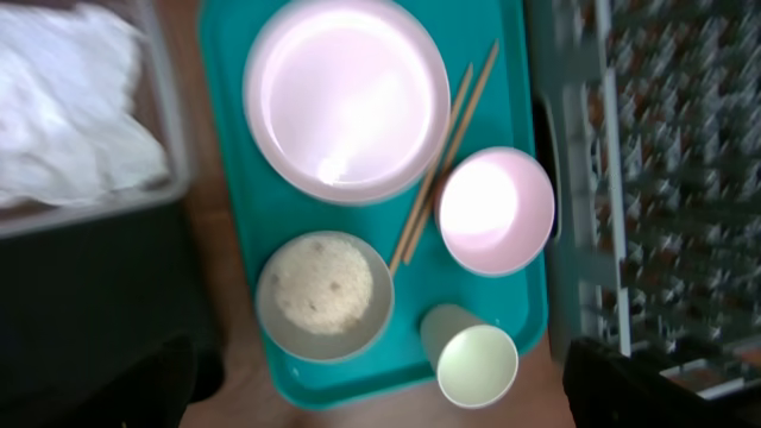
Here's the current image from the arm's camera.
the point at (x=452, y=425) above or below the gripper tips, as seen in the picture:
below
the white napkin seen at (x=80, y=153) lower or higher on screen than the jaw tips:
higher
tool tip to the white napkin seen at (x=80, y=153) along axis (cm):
23.4
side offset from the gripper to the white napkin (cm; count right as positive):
-24.9
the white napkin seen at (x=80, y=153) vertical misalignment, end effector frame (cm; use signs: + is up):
-2.1
